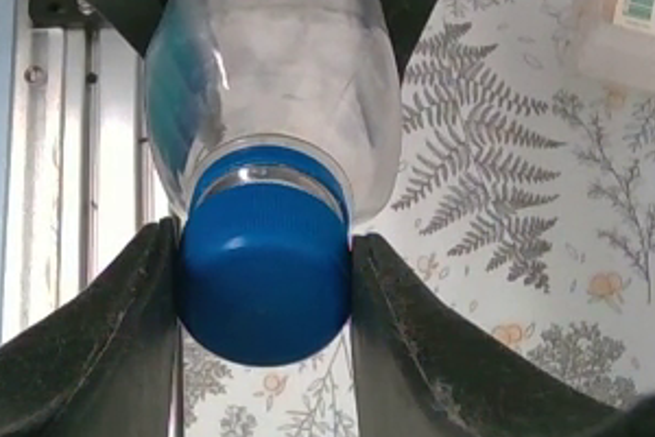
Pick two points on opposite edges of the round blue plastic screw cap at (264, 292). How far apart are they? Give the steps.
Real size ≈ 3.0 cm
Edges: (264, 184), (264, 365)
Apparent size = 365 - 184 = 181 px
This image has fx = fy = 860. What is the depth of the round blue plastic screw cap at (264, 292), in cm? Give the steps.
Distance from the camera = focal length · real size / apparent size = 860 · 3.0 / 181 = 14.3 cm
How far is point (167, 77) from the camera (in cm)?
18.3
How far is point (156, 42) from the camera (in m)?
0.19
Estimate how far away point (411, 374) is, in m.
0.08
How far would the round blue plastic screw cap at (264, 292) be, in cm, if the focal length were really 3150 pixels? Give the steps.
Distance from the camera = focal length · real size / apparent size = 3150 · 3.0 / 181 = 52.2 cm
